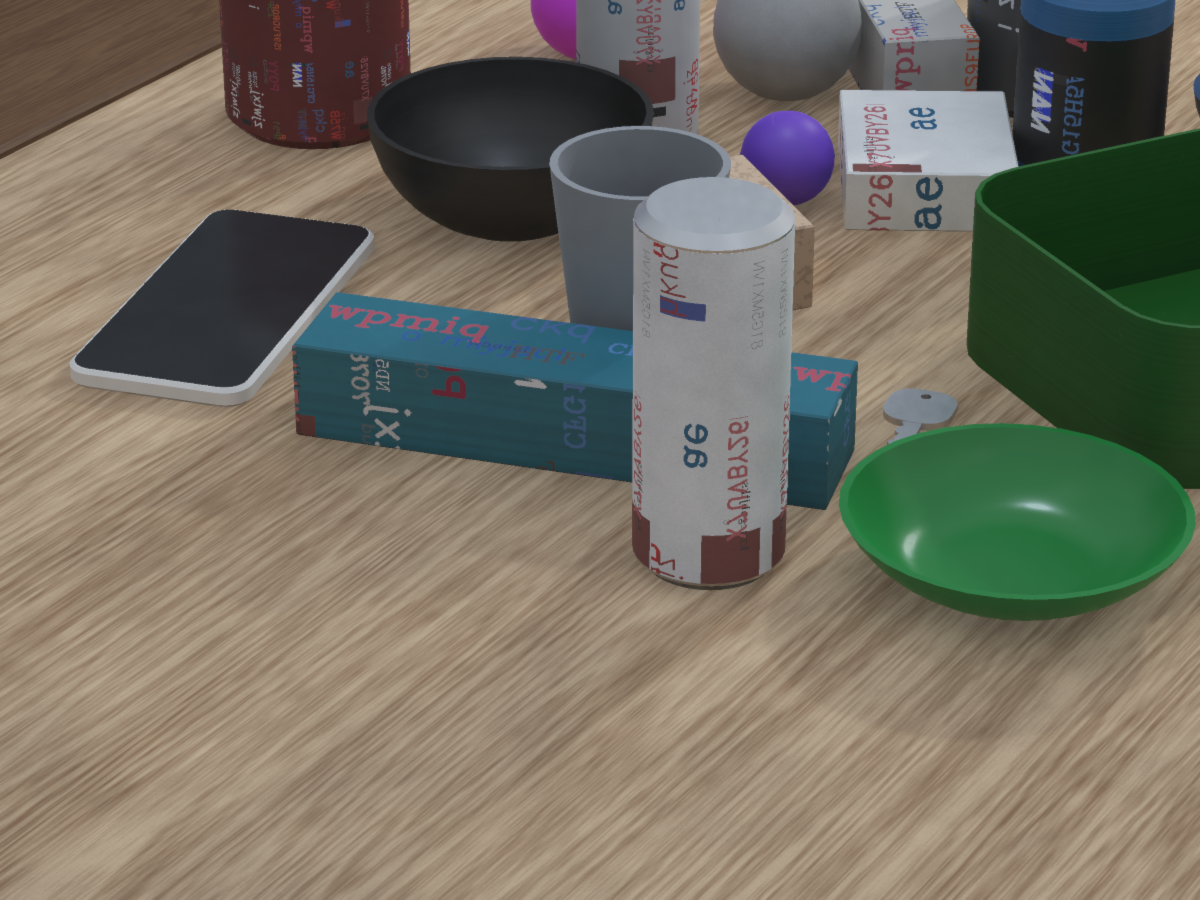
Tell me the distance from the camera to the ball seen at (791, 154).
A. 141 centimetres
B. 302 centimetres
C. 66 centimetres
D. 645 centimetres
A
Quick one: depth of the can seen at (711, 381)?
A. 51 centimetres
B. 76 centimetres
C. 35 centimetres
D. 112 centimetres
D
How far back from the lens is the bowl seen at (1016, 519)?
A. 120 centimetres
B. 37 centimetres
C. 67 centimetres
A
